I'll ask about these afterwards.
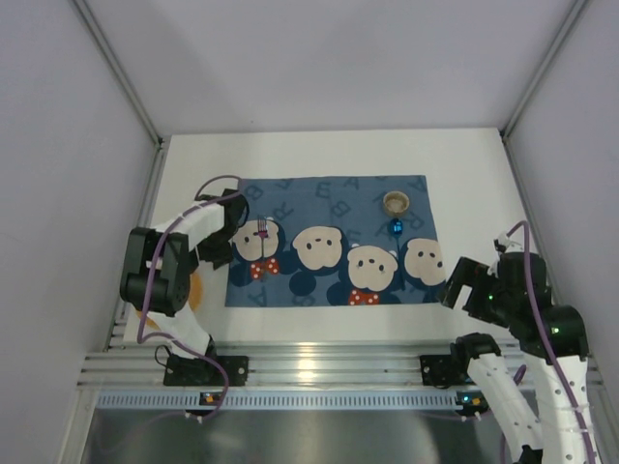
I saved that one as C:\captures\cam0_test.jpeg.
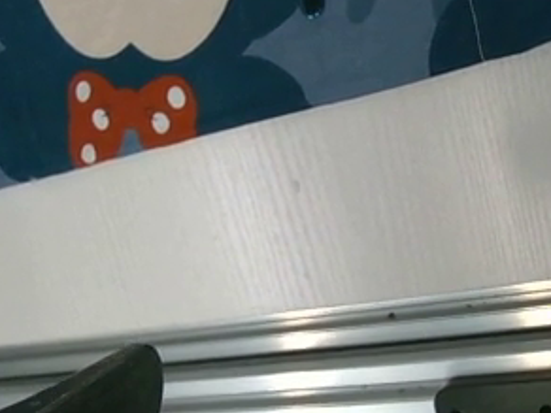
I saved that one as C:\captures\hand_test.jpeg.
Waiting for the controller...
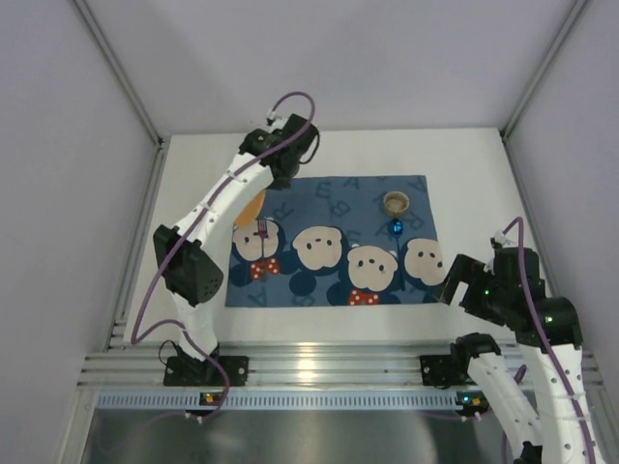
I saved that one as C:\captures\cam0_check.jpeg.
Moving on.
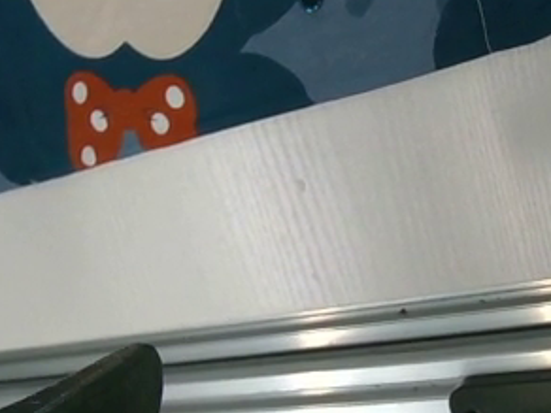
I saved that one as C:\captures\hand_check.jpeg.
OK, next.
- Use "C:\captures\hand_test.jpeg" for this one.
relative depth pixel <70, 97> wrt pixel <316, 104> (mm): 62
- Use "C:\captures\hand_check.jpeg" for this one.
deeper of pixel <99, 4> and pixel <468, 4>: pixel <99, 4>
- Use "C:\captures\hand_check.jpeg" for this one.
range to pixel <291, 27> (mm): 306
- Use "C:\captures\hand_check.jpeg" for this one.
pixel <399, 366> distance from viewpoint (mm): 324
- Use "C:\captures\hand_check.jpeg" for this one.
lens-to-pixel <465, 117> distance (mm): 282
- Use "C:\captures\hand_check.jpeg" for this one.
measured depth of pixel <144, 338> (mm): 397
